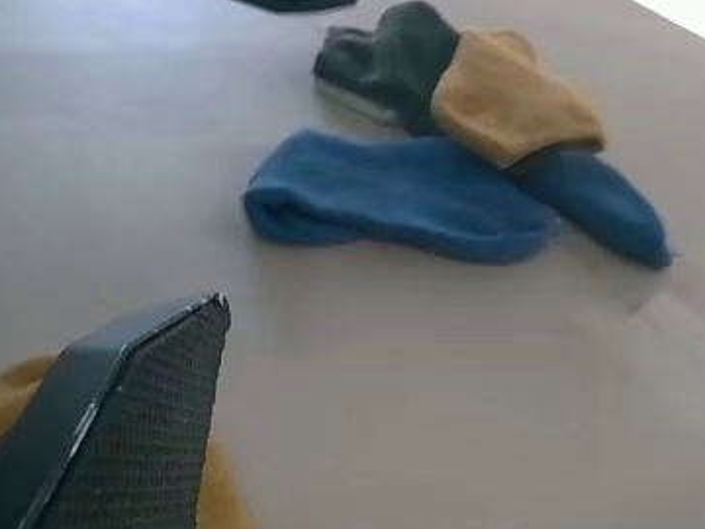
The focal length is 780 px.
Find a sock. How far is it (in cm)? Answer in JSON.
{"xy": [324, 191], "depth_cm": 32.2}
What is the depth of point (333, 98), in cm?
43.2
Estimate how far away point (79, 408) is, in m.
0.068
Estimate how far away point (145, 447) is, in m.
0.075
